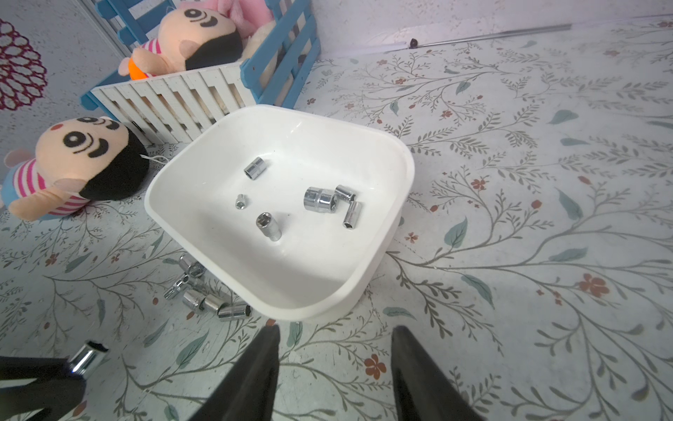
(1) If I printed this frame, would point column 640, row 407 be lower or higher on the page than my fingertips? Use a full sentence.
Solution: In the frame, point column 640, row 407 appears lower than the fingertips.
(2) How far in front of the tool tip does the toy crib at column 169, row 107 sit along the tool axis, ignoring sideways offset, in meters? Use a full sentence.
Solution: In the gripper's forward direction, the gap from the tips to the toy crib at column 169, row 107 measures 0.325 m.
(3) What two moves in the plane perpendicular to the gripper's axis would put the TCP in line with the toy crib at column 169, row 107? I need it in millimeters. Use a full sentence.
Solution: The sideways and vertical offset from the gripper's axis to the toy crib at column 169, row 107 is 257 mm left and 53 mm up.
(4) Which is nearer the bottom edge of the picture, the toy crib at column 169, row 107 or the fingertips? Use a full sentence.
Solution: The fingertips are nearer the bottom of the picture than the toy crib at column 169, row 107.
